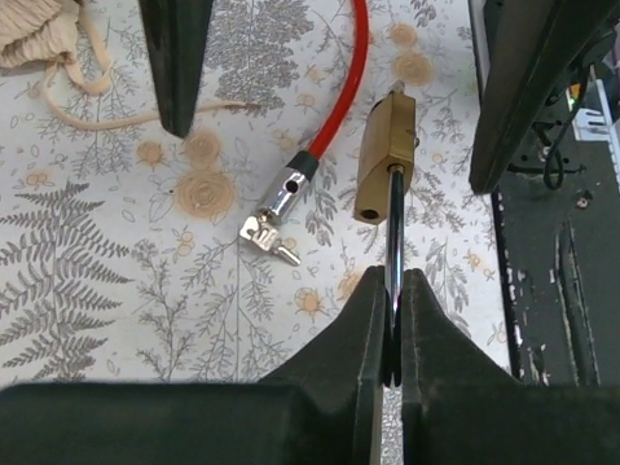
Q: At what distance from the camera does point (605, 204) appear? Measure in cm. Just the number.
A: 45.8
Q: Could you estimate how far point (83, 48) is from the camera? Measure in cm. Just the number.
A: 49.6
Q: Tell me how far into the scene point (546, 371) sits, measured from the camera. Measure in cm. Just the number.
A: 40.6
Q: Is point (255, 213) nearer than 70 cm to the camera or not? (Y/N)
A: Y.
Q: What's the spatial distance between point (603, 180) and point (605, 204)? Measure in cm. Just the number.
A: 2.4
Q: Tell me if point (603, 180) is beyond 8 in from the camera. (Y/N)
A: Y.
